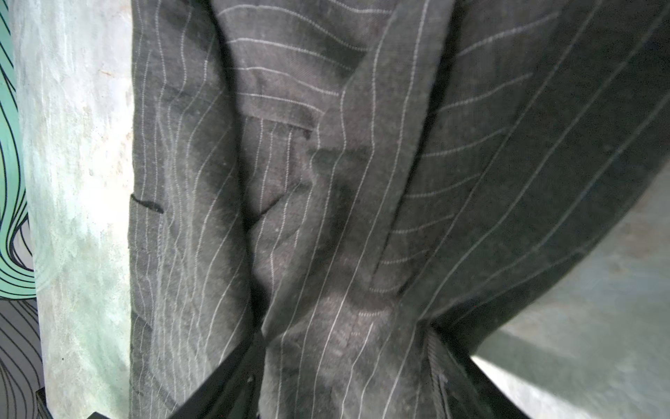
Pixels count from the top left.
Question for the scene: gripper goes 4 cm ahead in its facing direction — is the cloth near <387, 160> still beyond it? no
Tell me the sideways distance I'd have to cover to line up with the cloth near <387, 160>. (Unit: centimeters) About 1.7 cm to the right.
